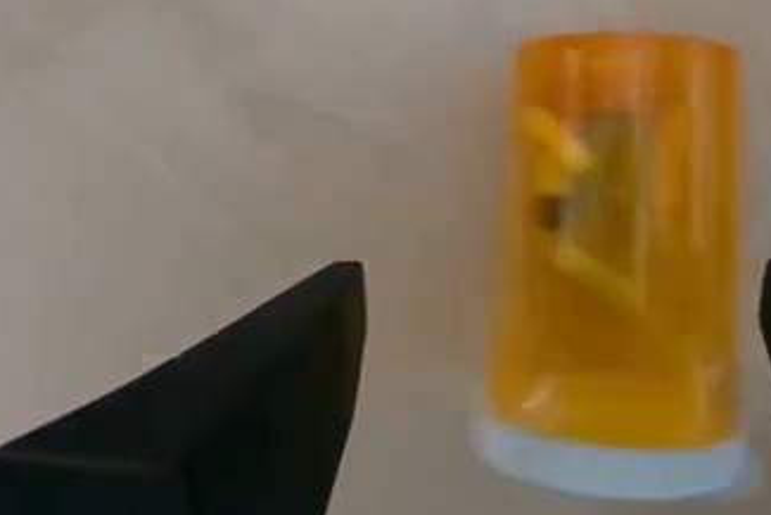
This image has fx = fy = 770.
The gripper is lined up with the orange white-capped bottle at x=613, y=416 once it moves 10 mm right and 28 mm down.
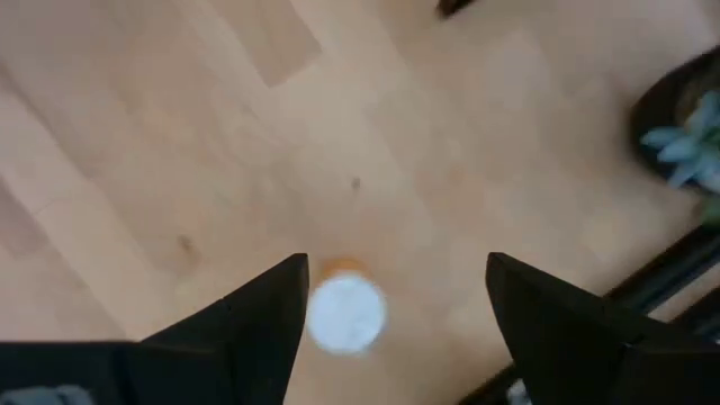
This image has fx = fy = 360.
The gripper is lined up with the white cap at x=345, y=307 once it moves 20 mm left and 74 mm down.
